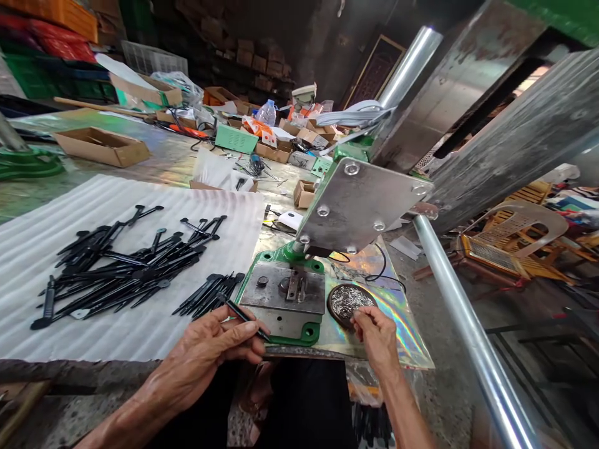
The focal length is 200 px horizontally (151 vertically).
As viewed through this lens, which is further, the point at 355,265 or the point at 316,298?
the point at 355,265

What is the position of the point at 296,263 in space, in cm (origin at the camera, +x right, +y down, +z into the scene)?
(-0.6, 11.6, 44.3)

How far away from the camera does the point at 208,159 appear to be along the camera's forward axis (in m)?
0.548

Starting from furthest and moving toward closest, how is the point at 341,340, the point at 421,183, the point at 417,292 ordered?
the point at 417,292, the point at 341,340, the point at 421,183

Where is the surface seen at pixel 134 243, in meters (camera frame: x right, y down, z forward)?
(-0.330, 0.051, 0.422)

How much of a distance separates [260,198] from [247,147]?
0.514 metres

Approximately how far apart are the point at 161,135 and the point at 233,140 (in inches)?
10.85

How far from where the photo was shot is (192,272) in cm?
40.5

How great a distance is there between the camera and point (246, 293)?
349 millimetres

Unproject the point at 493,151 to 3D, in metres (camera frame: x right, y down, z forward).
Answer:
(1.094, -0.550, 1.033)

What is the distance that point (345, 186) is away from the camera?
152 millimetres

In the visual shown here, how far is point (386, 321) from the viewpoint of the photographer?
30.9cm

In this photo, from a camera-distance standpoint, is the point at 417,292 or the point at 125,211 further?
the point at 417,292

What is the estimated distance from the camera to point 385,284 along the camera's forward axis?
0.507 metres

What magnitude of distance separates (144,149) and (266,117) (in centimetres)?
64.6

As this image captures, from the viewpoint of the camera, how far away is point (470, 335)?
12.1 cm

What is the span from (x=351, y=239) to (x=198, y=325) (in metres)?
0.207

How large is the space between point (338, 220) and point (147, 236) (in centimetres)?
44.5

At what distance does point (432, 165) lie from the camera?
156.0 cm

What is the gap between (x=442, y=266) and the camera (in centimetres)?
16.3

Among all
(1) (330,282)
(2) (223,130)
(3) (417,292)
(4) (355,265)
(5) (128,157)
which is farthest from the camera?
(3) (417,292)

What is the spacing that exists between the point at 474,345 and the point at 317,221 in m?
0.160

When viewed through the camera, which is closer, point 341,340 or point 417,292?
point 341,340
